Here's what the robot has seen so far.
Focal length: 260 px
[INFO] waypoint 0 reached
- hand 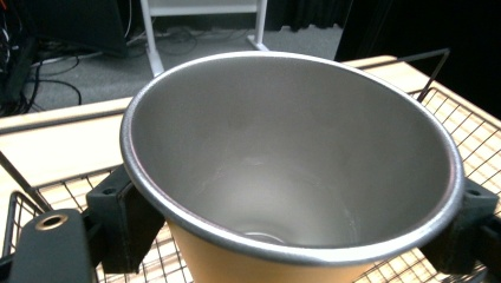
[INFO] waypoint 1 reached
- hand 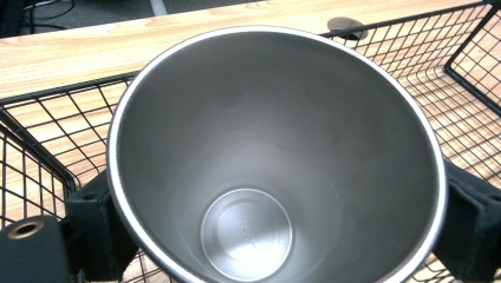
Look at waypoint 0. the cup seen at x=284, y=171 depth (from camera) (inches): 4.3
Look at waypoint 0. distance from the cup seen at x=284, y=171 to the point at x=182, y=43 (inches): 73.5
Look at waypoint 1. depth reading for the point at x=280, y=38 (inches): 3.4
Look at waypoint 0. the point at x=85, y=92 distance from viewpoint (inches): 51.9
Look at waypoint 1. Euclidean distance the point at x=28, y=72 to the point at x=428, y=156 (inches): 11.6
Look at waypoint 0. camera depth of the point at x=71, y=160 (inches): 10.1
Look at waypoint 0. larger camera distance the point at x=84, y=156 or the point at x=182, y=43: point at x=182, y=43
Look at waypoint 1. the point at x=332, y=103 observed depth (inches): 3.7
